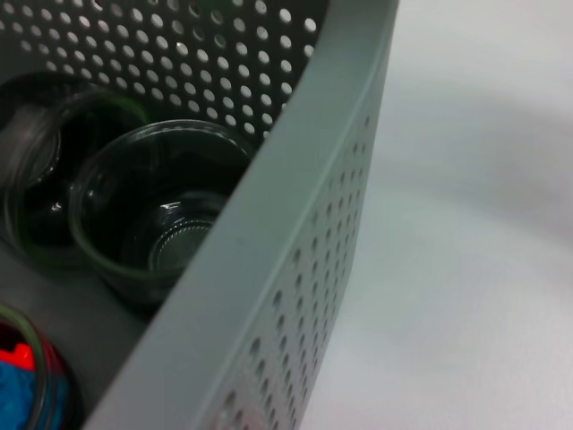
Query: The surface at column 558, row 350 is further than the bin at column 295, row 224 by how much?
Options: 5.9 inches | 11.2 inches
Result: 5.9 inches
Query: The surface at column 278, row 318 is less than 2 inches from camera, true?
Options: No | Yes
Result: No
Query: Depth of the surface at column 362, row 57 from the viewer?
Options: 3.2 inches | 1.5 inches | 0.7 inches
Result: 3.2 inches
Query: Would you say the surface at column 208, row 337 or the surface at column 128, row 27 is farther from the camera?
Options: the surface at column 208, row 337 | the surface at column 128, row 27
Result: the surface at column 128, row 27
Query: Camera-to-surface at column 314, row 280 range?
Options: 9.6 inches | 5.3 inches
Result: 5.3 inches
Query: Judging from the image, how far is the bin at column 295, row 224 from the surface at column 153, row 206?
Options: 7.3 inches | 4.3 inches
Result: 7.3 inches
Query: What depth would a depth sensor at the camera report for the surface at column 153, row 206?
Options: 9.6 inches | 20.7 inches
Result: 9.6 inches
